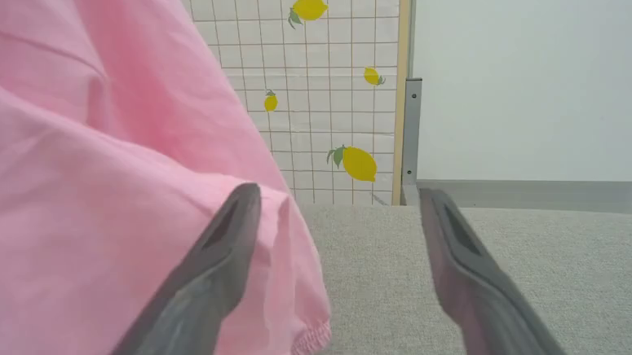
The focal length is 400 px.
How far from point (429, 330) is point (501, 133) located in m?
0.875

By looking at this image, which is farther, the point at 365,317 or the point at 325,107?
the point at 325,107

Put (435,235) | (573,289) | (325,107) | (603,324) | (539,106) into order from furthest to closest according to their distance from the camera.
(539,106) > (325,107) > (573,289) > (603,324) > (435,235)

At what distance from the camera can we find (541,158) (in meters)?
1.037

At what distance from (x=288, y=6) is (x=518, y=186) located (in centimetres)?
76.4

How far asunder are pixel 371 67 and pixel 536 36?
414mm

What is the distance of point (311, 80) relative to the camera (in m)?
0.881

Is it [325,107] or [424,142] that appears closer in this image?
[325,107]

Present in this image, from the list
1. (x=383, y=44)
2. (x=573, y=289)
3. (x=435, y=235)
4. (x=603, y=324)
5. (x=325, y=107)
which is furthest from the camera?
(x=325, y=107)

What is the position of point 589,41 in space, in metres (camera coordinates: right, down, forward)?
(0.636, -0.316, 0.898)

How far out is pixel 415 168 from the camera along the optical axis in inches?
41.81

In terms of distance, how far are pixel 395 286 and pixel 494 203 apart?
2.973 feet

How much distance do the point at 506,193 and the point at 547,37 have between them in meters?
0.418

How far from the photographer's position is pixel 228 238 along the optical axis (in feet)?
0.293

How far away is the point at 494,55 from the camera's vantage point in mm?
943

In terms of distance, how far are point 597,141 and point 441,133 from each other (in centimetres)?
39.0

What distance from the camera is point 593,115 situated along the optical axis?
96.8cm

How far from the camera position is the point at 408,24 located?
0.806m

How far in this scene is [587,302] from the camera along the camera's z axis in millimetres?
292

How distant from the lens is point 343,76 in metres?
0.868

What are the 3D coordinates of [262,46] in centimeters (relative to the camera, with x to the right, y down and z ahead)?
(-11.5, -28.6, 86.7)

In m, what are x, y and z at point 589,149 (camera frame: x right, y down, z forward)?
(0.703, -0.072, 1.009)

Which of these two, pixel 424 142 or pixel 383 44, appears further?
pixel 424 142
